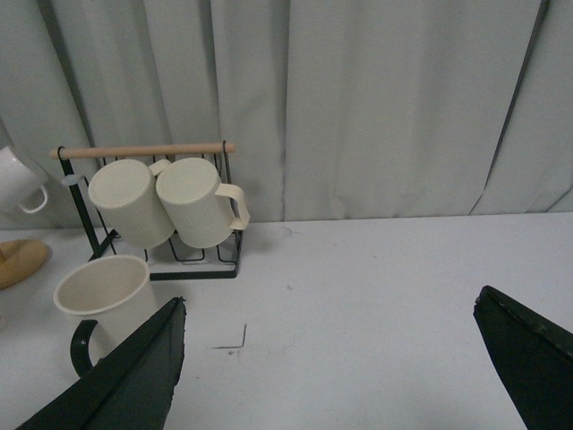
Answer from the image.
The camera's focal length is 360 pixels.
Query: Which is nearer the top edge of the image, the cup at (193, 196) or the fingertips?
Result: The cup at (193, 196).
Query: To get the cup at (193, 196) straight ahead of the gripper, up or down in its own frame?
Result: Down.
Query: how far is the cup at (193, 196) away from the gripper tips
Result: 13.1 in.
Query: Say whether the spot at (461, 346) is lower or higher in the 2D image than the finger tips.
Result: Lower.
